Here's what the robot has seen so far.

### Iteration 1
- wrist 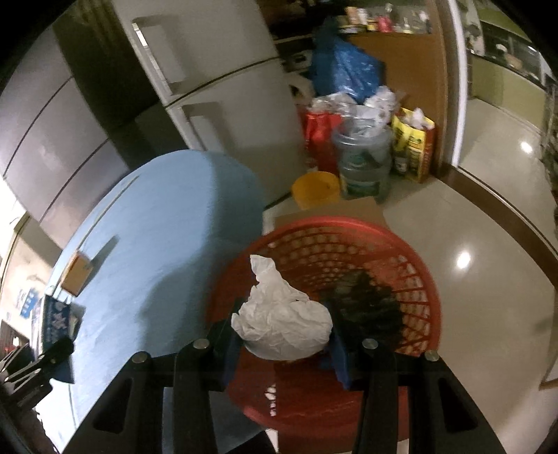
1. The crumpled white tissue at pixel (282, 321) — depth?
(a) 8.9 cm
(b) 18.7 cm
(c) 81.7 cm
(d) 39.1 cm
(a) 8.9 cm
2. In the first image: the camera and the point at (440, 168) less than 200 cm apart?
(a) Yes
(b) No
(a) Yes
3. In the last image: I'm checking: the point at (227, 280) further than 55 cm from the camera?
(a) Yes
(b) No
(b) No

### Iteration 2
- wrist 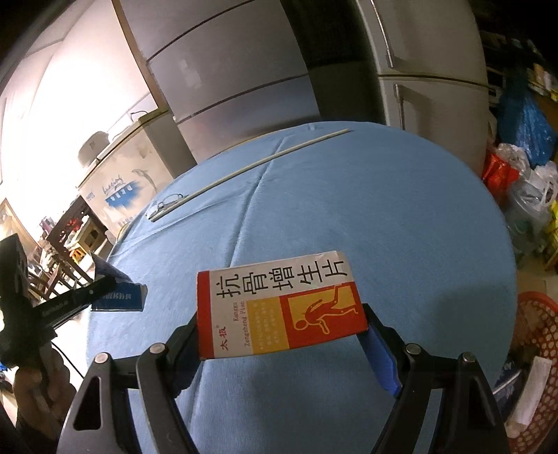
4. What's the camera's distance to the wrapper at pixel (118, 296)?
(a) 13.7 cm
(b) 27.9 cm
(a) 13.7 cm
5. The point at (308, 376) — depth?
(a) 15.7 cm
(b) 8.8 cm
(a) 15.7 cm
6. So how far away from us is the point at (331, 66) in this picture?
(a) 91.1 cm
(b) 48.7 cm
(a) 91.1 cm

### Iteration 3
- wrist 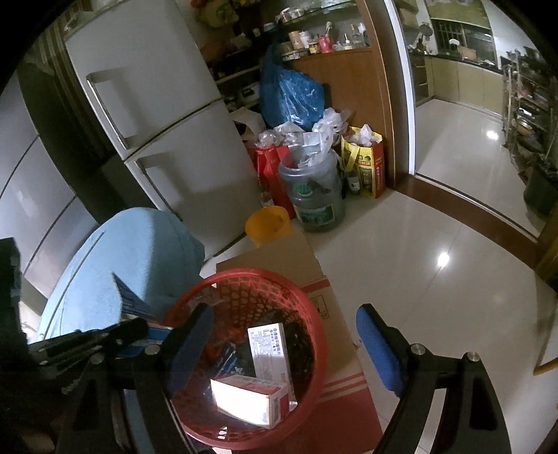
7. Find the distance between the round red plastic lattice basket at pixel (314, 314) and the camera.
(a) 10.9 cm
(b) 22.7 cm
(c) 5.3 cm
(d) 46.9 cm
(b) 22.7 cm
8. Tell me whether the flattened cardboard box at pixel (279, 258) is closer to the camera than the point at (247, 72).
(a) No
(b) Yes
(b) Yes
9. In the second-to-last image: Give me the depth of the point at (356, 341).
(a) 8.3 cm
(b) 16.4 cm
(b) 16.4 cm
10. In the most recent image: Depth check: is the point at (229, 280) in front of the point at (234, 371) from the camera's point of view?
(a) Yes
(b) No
(b) No
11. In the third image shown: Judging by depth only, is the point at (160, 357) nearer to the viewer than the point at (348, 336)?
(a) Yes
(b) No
(a) Yes
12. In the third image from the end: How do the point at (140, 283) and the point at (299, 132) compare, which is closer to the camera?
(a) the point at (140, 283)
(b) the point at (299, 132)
(a) the point at (140, 283)
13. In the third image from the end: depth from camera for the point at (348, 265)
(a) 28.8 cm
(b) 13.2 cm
(a) 28.8 cm
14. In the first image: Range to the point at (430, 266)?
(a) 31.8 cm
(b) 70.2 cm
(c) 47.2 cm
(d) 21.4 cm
(b) 70.2 cm
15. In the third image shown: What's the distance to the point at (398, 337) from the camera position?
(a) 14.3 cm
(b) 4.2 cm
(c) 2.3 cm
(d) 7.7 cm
(d) 7.7 cm
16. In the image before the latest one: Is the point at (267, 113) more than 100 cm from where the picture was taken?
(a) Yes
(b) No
(b) No
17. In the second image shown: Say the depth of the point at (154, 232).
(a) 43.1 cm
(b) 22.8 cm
(a) 43.1 cm
